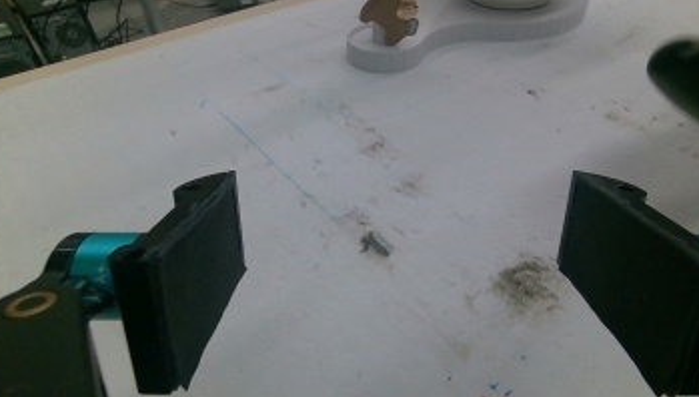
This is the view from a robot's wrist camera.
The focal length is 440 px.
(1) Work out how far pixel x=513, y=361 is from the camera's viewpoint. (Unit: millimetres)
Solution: The camera is 150 millimetres from pixel x=513, y=361.
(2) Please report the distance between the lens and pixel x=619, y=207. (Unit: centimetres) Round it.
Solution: Maybe 8 centimetres.
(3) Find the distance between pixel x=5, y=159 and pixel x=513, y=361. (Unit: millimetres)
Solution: About 284 millimetres.
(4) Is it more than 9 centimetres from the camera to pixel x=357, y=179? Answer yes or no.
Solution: Yes.
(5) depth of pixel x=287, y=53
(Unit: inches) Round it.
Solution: Roughly 13 inches from the viewpoint.
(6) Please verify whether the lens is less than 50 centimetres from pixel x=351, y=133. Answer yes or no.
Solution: Yes.
